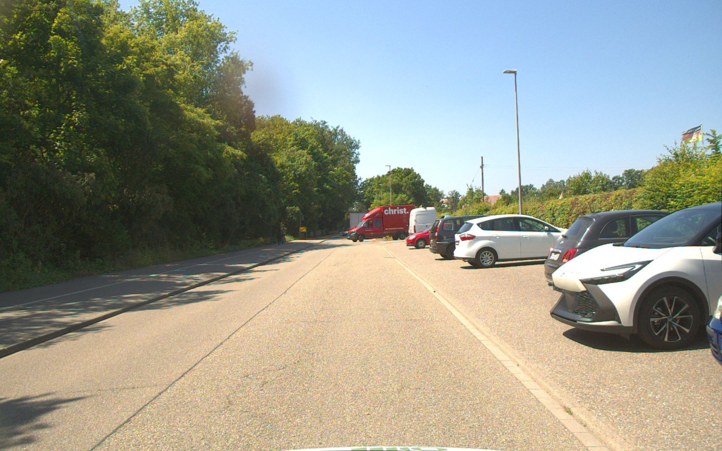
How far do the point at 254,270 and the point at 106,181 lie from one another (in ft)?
21.3

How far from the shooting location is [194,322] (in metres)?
10.2

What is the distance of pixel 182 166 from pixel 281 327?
25517 millimetres

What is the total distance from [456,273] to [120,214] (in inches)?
678

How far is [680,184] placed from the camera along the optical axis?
1628 centimetres

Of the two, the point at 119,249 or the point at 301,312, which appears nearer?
the point at 301,312

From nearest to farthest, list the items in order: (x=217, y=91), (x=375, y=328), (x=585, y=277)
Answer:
(x=585, y=277), (x=375, y=328), (x=217, y=91)

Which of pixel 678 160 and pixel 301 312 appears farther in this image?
pixel 678 160

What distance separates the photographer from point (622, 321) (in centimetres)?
688

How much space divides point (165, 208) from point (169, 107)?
744 centimetres

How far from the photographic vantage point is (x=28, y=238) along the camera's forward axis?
1930 cm

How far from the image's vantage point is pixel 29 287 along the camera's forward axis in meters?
16.9

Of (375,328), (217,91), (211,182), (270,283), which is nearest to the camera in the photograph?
(375,328)

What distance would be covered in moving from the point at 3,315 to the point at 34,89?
12.9m

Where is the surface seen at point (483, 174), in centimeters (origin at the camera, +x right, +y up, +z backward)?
(1273, 492, -6633)

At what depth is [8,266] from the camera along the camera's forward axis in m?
17.1

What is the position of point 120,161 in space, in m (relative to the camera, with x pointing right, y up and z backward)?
(-10.47, 2.47, -25.84)

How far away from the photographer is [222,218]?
46149 mm

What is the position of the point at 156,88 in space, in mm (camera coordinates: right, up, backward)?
(-11185, 6746, -32263)

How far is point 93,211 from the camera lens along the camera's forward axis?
80.5 ft

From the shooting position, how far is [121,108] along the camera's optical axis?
2396 centimetres

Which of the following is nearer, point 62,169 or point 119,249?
point 62,169

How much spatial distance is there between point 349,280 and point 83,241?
14.3 m
